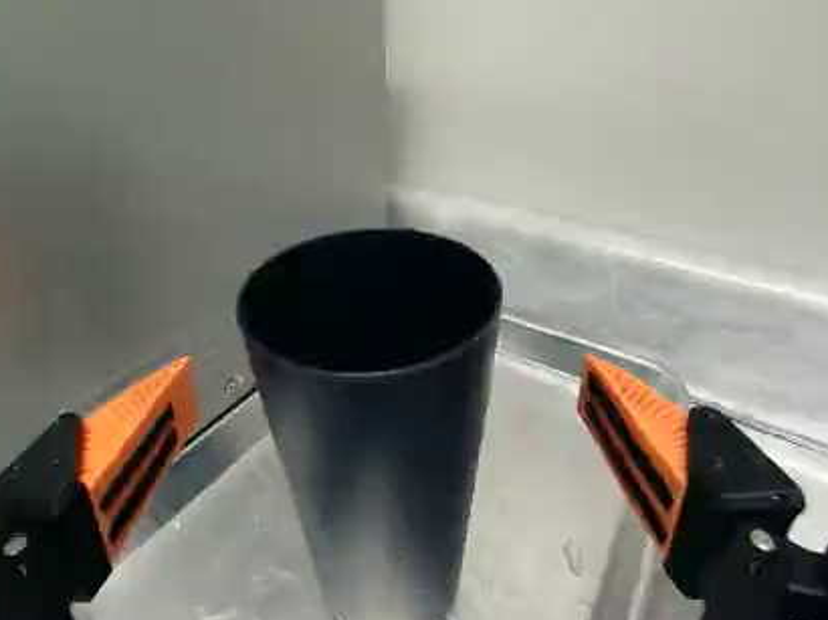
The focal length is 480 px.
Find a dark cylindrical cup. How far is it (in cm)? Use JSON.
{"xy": [368, 326], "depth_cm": 21.5}
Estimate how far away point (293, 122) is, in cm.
27.7
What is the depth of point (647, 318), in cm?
34.9
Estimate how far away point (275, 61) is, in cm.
25.5
